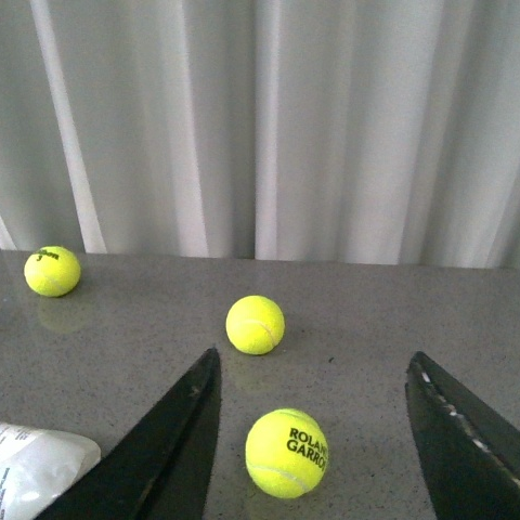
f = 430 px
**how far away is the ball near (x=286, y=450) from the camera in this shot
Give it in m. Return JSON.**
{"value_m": 0.330}

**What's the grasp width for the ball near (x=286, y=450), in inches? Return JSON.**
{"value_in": 2.6}

